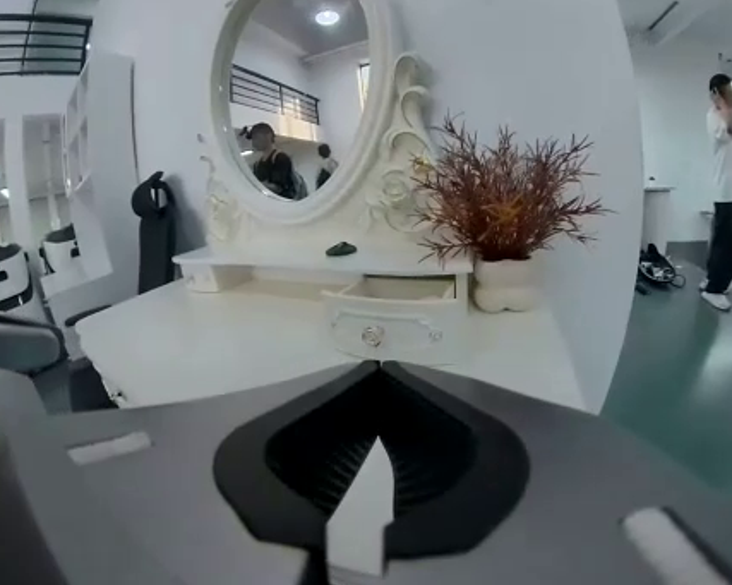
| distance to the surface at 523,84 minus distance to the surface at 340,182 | -0.178 m. |
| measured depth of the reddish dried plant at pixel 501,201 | 0.294 m. |
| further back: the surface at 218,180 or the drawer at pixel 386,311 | The surface at 218,180. |
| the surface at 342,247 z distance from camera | 0.450 m. |
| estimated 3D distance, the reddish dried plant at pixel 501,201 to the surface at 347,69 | 0.387 m. |
